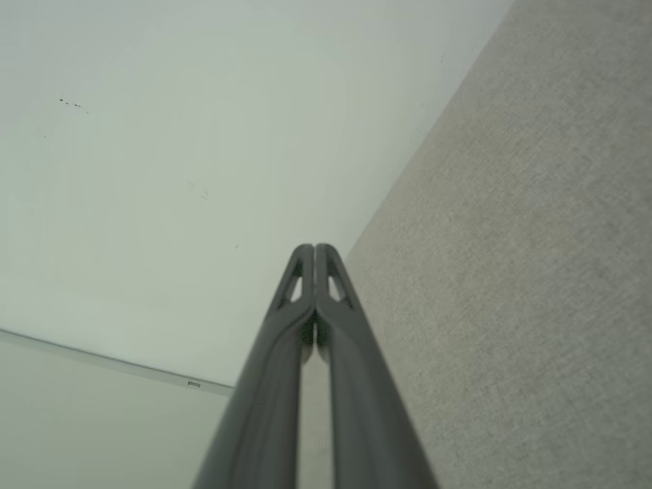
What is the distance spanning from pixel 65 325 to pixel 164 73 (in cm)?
74.7

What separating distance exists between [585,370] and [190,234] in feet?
2.393

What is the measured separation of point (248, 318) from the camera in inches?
36.30

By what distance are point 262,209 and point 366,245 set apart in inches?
12.34

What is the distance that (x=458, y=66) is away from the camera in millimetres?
537

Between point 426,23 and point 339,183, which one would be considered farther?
point 339,183

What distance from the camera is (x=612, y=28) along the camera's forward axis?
20.2cm

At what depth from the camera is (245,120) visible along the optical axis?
1.980 feet

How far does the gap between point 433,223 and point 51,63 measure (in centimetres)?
66.6

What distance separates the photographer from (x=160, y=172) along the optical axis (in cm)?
67.4

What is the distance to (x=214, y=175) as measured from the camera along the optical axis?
0.672 m

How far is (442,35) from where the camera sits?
0.512m

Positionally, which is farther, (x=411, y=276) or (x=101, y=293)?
(x=101, y=293)

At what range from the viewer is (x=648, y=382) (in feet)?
0.461

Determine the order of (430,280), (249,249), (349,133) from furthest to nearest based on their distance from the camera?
(249,249), (349,133), (430,280)

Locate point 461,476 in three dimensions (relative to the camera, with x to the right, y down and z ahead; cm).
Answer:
(7.8, 13.3, 20.9)

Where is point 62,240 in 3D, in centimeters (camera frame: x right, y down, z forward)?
(-59.3, -0.8, 77.5)

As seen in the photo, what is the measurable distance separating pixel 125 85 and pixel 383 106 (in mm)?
433

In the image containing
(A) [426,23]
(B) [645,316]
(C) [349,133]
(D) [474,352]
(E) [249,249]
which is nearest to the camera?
(B) [645,316]

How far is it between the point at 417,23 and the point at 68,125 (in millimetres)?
621

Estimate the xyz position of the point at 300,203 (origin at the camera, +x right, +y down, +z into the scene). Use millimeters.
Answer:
(-50, -82, 699)

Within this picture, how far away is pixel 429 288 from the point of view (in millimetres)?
294
